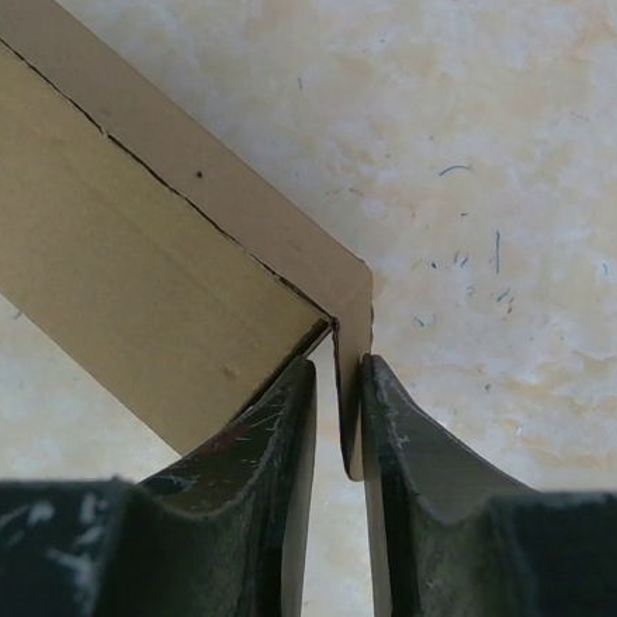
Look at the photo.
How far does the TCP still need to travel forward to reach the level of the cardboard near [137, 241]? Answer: Roughly 3.1 centimetres ahead of the tips.
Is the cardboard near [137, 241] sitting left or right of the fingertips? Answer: That's left.
